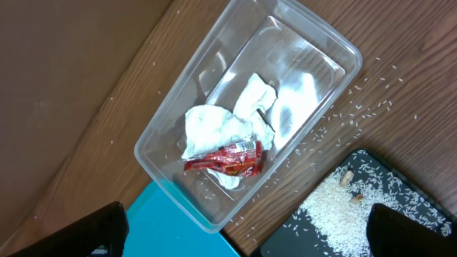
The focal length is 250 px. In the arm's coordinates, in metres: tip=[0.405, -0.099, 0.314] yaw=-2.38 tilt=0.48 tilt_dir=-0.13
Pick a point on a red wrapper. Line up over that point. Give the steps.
Red wrapper: pixel (235, 160)
Where the gripper would land: (309, 134)
Offset right in the picture ≈ -0.116 m
Offset up in the picture ≈ -0.044 m
Picture right, in the arm's axes = (cos(yaw), sin(yaw)) = (cos(-2.38), sin(-2.38)) = (-0.724, -0.690)
Picture up, in the arm's axes = (-sin(yaw), cos(yaw)) = (0.690, -0.724)
Move = offset right × picture right + offset up × picture up = -0.116 × (-0.724, -0.690) + (-0.044) × (0.690, -0.724) = (0.054, 0.112) m
Goal = tip + move = (0.405, -0.099) + (0.054, 0.112) = (0.459, 0.013) m
Distance to move = √(0.054² + 0.112²) = 0.124 m
Lined up already (within 0.02 m)? 0.124 ≥ 0.02, so no
